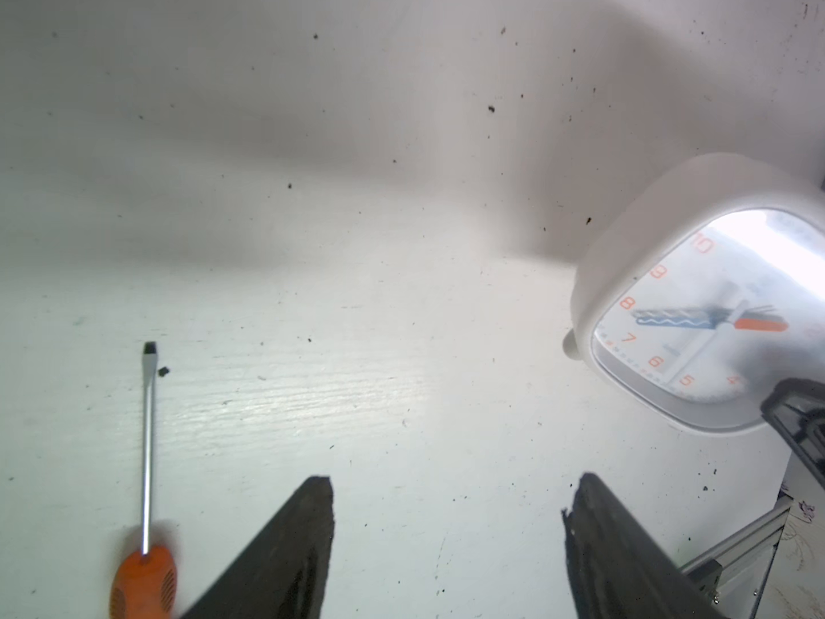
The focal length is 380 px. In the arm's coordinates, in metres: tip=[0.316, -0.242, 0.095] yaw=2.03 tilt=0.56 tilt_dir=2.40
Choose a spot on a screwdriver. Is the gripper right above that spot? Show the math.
Screwdriver: pixel (144, 586)
Spot straight below the gripper: (355, 353)
Offset right in the picture: about -0.081 m
Offset up in the picture: about -0.058 m
Picture right, in the arm's axes = (cos(yaw), sin(yaw)) = (cos(2.03), sin(2.03)) = (-0.443, 0.896)
Picture up, in the arm's axes = (-sin(yaw), cos(yaw)) = (-0.896, -0.443)
Move = offset right * picture right + offset up * picture up = -0.081 * (-0.443, 0.896) + (-0.058) * (-0.896, -0.443) = (0.088, -0.047) m
Goal = tip + move = (0.316, -0.242) + (0.088, -0.047) = (0.404, -0.289) m
Length of the move = sqrt(0.088^2 + (-0.047)^2) = 0.100 m
Lined up (within 0.02 m)? 0.100 >= 0.02, so no
